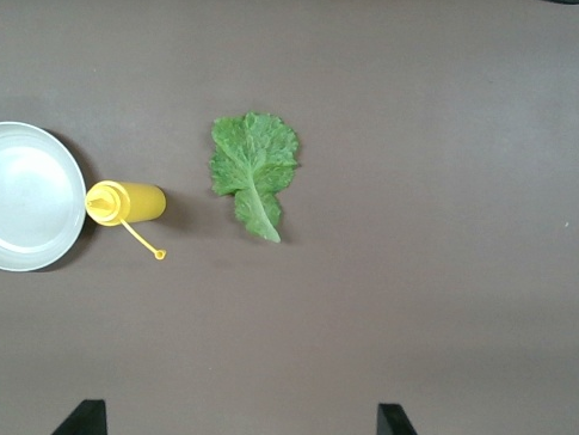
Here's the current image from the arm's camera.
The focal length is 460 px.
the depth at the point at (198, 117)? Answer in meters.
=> 0.617 m.
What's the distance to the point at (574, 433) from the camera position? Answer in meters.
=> 0.621 m.
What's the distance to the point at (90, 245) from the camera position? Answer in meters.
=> 0.630 m.
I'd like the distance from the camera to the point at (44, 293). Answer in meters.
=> 0.635 m.
